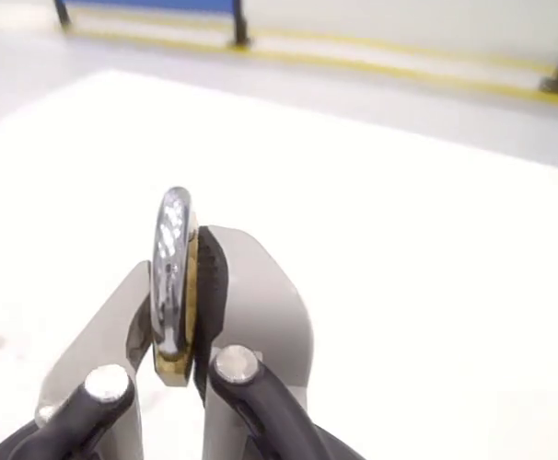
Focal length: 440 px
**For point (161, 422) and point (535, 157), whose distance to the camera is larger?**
point (535, 157)

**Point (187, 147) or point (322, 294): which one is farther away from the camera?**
point (187, 147)

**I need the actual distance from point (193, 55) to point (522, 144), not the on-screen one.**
approximately 155.7 centimeters

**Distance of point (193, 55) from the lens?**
approximately 233.8 centimeters

